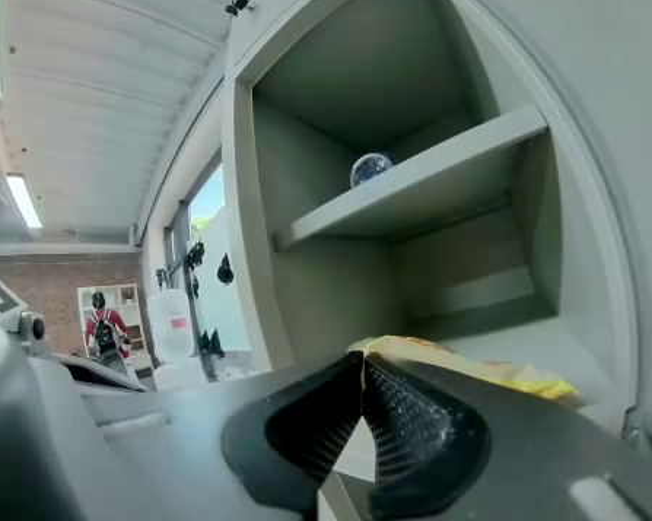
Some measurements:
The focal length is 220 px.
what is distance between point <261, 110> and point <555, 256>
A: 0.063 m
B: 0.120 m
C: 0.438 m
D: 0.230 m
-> C
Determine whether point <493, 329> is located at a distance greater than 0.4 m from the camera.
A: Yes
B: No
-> B
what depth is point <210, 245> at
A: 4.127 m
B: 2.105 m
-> B
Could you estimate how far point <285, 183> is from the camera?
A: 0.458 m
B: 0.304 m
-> B
